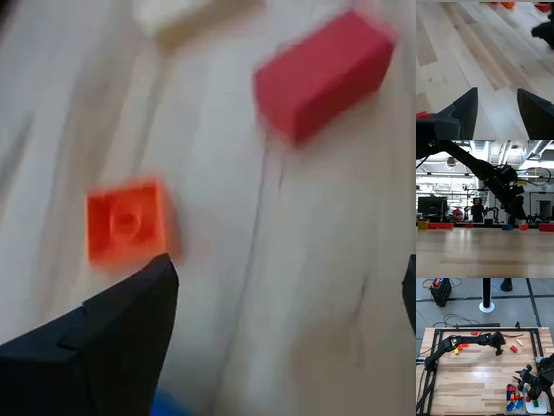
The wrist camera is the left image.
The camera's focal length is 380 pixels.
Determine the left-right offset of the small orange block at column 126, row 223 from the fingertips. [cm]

6.2 centimetres left

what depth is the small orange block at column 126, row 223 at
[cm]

around 15.1 centimetres

